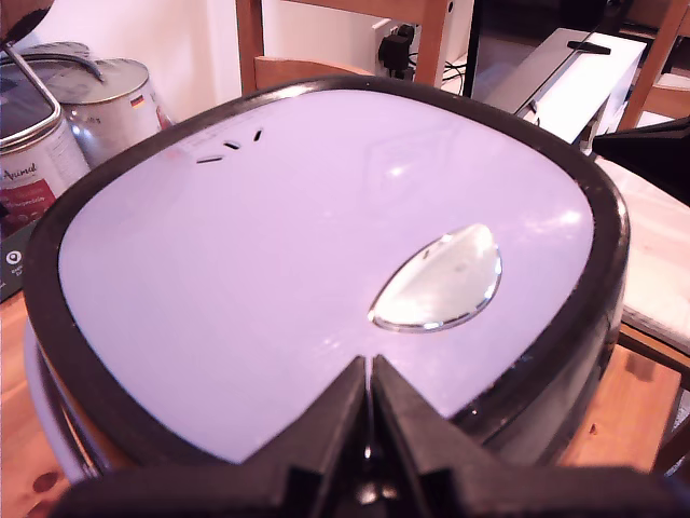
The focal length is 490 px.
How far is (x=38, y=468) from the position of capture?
1.047 feet

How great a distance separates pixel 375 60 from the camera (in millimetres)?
1280

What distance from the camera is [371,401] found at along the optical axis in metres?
0.12

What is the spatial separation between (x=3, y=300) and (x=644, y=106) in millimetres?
1104

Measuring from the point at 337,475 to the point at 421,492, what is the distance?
18 mm

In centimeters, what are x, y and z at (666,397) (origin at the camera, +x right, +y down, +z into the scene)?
(24.0, 10.6, 37.0)

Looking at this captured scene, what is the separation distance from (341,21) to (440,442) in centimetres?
114.2

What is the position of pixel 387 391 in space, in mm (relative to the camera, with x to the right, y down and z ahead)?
(8, 29, 107)

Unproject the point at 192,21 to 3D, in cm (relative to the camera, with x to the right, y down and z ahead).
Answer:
(-24.3, -36.8, 76.4)

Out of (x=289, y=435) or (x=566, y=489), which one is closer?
(x=566, y=489)

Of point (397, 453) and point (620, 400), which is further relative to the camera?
point (620, 400)

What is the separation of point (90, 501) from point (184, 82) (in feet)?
2.76

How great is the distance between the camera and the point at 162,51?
74.6 cm

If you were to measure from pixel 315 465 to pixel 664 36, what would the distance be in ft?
3.55

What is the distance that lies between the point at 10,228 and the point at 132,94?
0.552 feet

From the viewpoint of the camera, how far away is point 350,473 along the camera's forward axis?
0.325 ft

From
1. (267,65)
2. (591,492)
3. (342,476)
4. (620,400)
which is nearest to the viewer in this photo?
(591,492)

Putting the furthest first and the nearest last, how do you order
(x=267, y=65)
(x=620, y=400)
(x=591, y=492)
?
1. (x=267, y=65)
2. (x=620, y=400)
3. (x=591, y=492)

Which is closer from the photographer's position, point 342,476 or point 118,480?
point 118,480

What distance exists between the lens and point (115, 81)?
47.2cm

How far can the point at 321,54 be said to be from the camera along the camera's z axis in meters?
1.06

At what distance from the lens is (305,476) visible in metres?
0.07

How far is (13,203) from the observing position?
1.424ft
